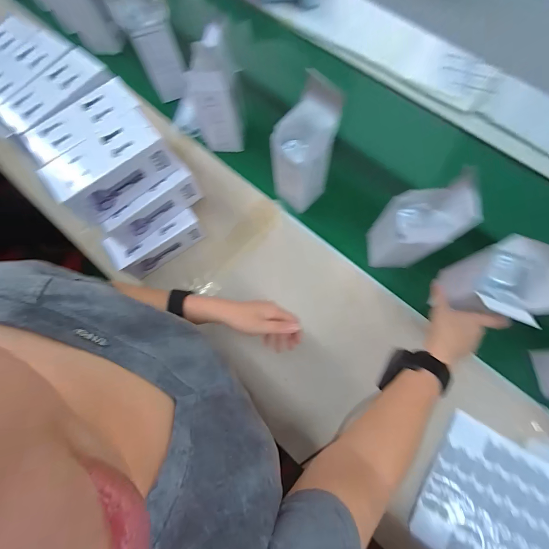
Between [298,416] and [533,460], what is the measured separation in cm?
38.0

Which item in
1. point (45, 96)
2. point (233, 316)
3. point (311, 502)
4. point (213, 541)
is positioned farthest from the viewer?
point (45, 96)

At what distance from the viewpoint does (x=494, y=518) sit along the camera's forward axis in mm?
432

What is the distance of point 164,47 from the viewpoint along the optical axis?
1.955ft

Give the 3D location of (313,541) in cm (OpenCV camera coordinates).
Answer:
(2.7, 18.1, 19.5)

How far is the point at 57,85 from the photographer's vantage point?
0.449 m

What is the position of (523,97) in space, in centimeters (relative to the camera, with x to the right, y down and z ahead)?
(51.5, -36.7, 59.7)

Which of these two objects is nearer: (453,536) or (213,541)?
(213,541)

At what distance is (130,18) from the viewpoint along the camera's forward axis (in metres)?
0.553

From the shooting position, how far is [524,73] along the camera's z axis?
57.7 cm

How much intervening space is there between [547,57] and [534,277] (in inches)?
19.01

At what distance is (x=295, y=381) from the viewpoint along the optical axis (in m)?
0.511

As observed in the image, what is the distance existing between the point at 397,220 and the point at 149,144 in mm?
377

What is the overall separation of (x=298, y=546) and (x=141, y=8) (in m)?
0.827

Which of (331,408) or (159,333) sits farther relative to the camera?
(331,408)

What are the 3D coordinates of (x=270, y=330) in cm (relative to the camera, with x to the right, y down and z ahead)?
(-0.6, 7.6, 38.6)

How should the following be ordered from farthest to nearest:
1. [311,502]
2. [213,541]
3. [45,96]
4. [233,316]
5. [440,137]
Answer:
[440,137] → [45,96] → [233,316] → [311,502] → [213,541]

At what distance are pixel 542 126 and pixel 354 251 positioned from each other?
0.466 metres

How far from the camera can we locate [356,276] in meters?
0.543

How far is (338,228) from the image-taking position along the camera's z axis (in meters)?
0.646

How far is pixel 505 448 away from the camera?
46.6 cm

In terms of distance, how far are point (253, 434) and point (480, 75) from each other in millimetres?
807

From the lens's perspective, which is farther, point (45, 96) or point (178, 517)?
point (45, 96)
